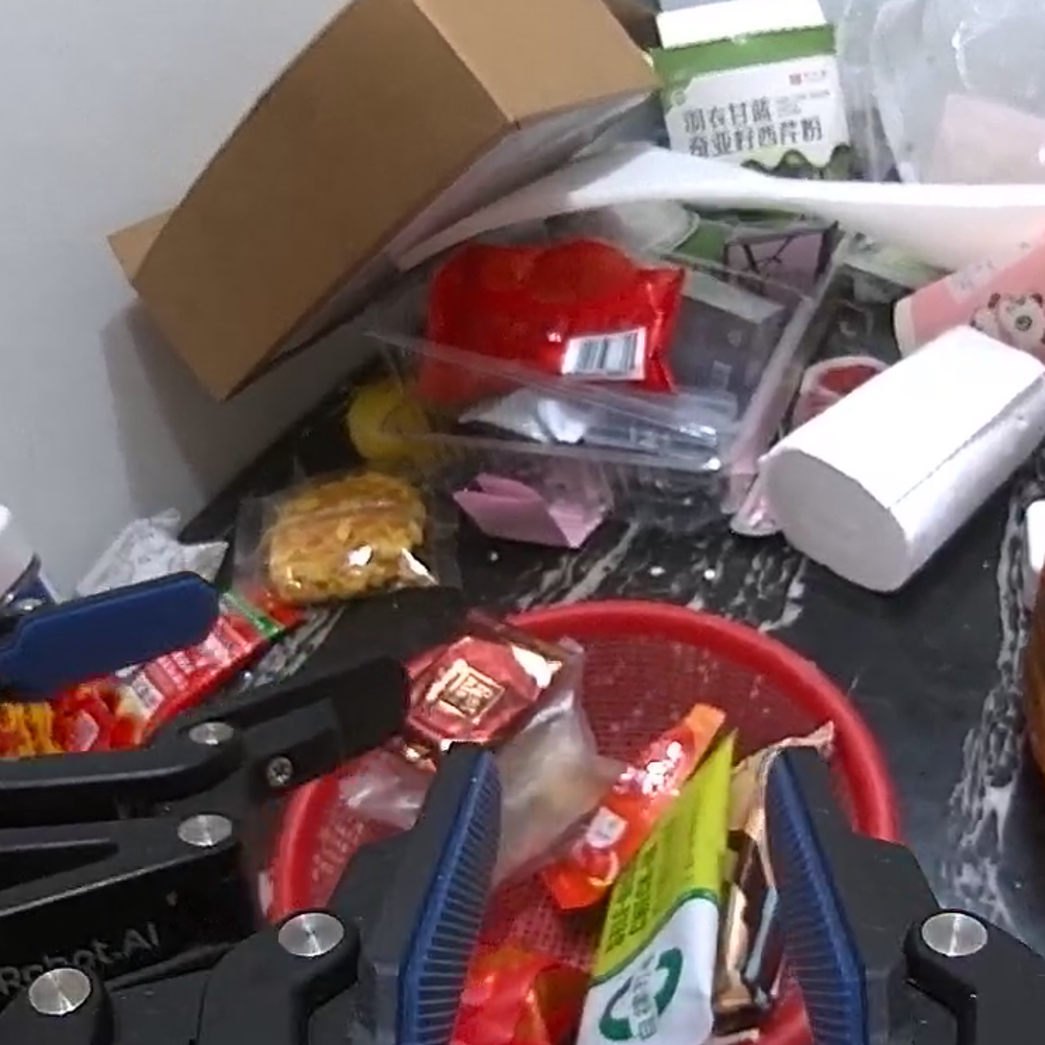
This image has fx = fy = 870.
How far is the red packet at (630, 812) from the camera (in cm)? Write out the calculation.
True size ≈ 8.2 cm
Edges: (557, 905), (714, 708)
Size in the image = √((714 - 557)² + (905 - 708)²) = 252 px
Depth = focal length · true size / size in the image = 870 · 8.2 / 252 = 28.3 cm
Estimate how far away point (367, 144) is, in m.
0.321
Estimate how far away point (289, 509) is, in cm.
44.1
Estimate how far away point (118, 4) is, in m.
0.379
